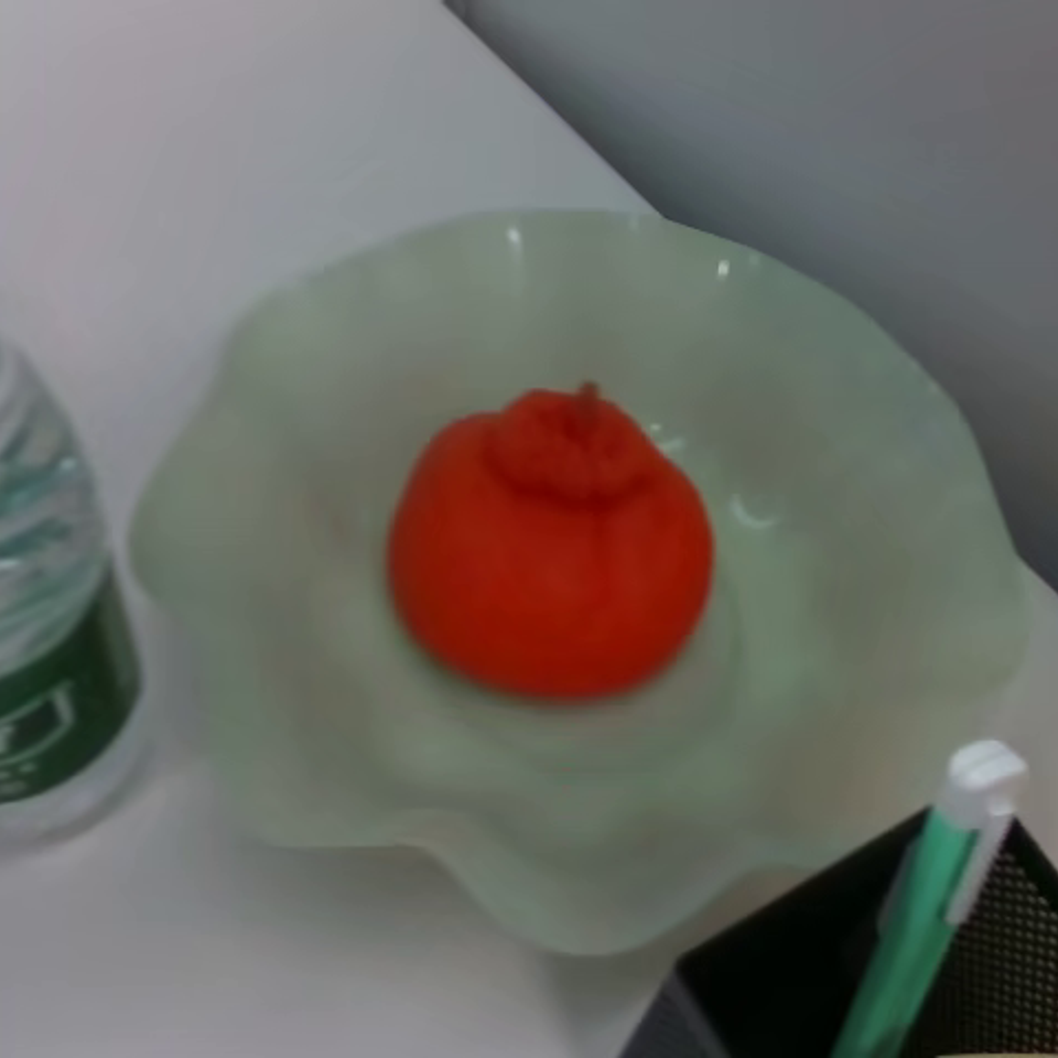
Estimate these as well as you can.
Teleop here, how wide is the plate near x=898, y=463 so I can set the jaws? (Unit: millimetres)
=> 216 mm
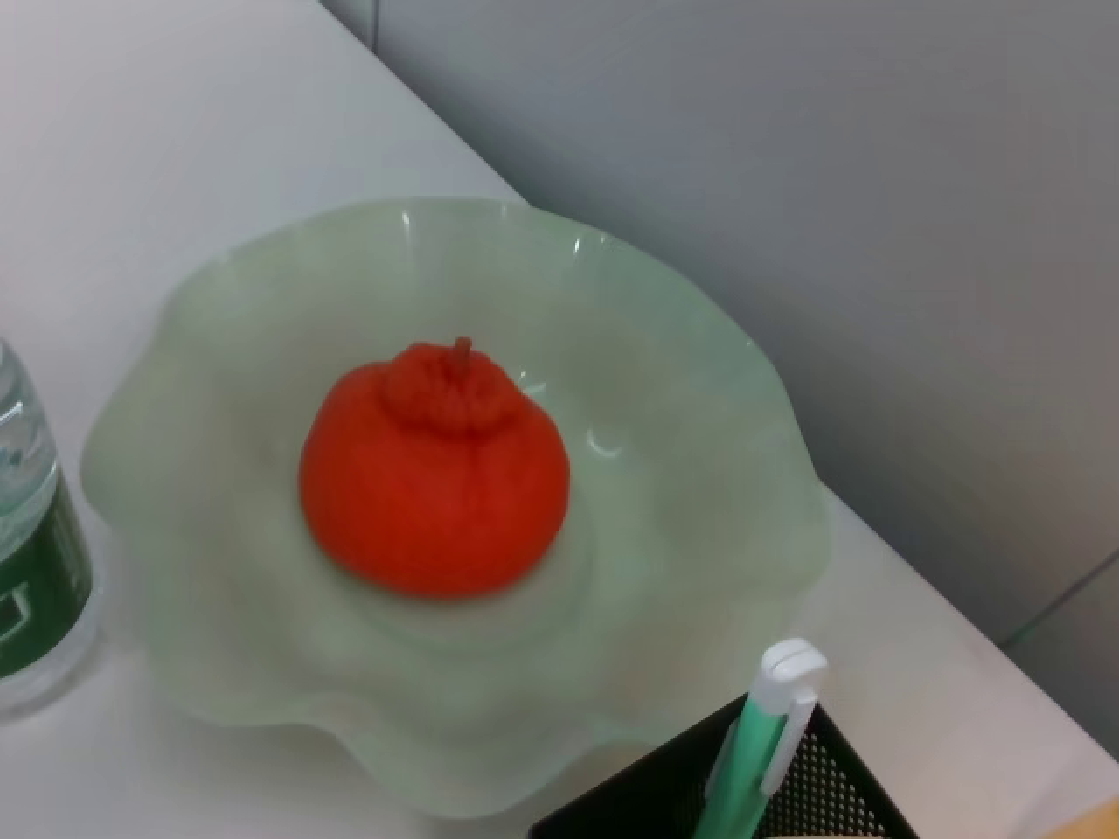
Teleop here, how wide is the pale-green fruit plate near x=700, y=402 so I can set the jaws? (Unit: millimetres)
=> 215 mm
